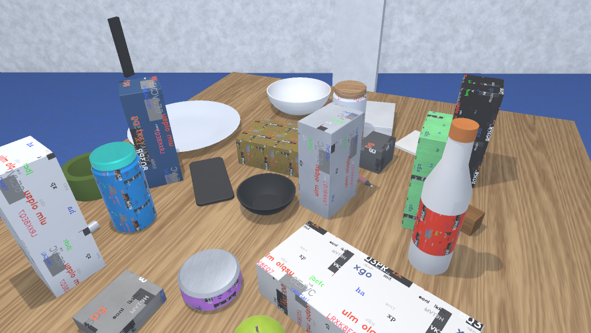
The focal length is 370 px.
From the camera, how far is the box at [45, 216]?
1. 15.9 cm
2. 27.1 cm
3. 46.0 cm
4. 78.0 cm
Answer: 3
I need to know which is nearer the camera, the phone at [210, 182] or point [210, 257].
1. point [210, 257]
2. the phone at [210, 182]
Answer: 1
Say the depth of point [290, 250].
1. 25.4 cm
2. 49.4 cm
3. 13.1 cm
Answer: 2
